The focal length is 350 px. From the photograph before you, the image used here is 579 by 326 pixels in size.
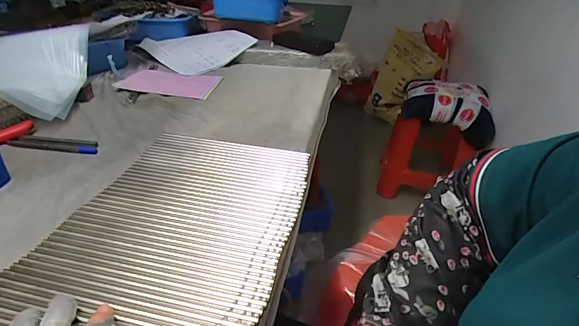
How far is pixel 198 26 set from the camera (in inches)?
40.14

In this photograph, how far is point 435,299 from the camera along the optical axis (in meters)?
0.293

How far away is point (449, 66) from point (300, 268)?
1534 mm

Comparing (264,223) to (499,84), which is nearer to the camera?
(264,223)

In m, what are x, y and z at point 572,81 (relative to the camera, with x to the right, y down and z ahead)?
(1.071, -0.308, 1.337)

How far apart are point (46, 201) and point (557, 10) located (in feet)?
5.563

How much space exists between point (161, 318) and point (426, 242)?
22.9cm

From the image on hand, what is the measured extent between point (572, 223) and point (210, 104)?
0.551 meters

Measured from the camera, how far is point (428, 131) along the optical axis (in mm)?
1393

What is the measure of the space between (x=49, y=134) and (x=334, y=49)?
0.616 meters

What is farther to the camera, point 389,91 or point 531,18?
point 389,91

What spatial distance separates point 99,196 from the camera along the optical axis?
0.405m

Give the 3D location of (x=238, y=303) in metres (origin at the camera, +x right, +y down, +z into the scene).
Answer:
(-0.042, 0.116, 0.293)

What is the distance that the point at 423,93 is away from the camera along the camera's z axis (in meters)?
1.405

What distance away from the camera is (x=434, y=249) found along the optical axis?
31.1cm

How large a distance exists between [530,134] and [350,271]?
115.5cm

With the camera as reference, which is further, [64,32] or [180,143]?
[64,32]

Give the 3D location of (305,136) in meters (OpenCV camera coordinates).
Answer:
(0.026, -0.043, 0.574)

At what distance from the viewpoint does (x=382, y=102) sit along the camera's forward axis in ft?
6.865

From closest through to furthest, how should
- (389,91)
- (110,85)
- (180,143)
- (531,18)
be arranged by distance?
(180,143) → (110,85) → (531,18) → (389,91)

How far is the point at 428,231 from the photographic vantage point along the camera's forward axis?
0.316m

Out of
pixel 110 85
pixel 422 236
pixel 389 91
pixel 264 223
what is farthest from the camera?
pixel 389 91

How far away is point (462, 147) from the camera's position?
1475 millimetres
